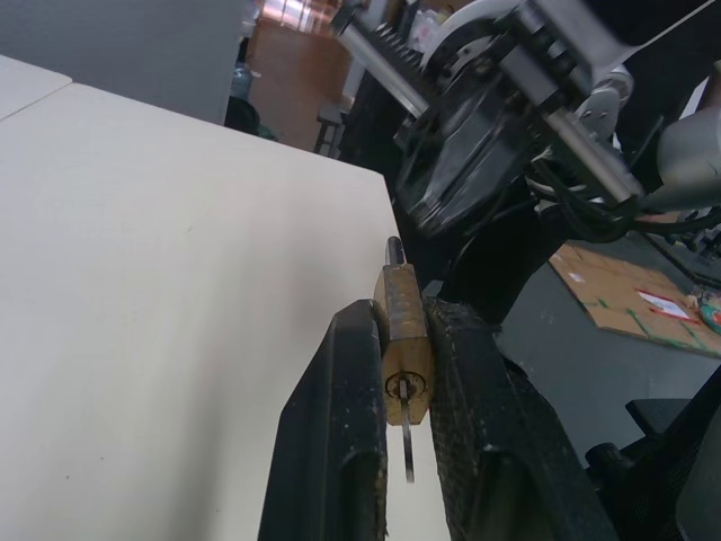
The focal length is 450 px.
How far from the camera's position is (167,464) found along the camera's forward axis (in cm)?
20.6

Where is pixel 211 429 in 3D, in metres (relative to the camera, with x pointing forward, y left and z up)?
(0.227, 0.076, -0.081)

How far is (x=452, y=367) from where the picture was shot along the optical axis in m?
0.07

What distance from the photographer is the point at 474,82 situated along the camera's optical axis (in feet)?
0.46

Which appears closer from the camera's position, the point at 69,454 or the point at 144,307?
the point at 69,454

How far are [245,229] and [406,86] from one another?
265 millimetres

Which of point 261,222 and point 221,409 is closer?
point 221,409

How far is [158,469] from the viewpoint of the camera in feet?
0.67

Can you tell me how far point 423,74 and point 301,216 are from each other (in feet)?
0.98

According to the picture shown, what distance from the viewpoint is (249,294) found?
0.32m

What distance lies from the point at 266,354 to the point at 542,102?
0.21 metres

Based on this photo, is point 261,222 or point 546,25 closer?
point 546,25

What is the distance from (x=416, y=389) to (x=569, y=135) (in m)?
0.11

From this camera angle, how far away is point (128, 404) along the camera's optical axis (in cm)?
22.3

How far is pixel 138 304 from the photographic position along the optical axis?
0.28 meters

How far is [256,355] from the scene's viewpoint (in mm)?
277

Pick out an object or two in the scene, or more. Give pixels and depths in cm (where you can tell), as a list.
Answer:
- key (406, 446)
- brass padlock (403, 358): 8.3 cm

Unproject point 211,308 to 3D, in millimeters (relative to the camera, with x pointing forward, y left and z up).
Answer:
(299, 99, -23)
